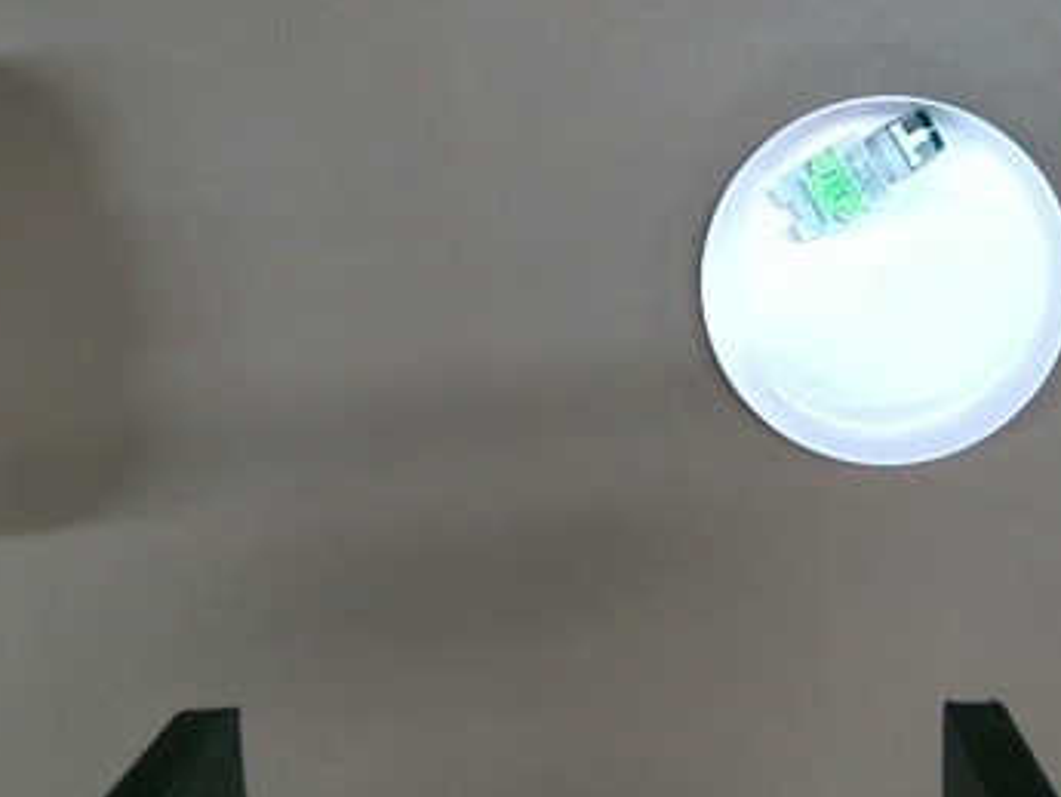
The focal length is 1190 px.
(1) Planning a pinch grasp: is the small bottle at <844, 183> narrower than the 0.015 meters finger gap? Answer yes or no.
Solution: no
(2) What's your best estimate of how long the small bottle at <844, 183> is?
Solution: 0.080 meters
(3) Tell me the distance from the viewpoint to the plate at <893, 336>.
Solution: 0.609 meters
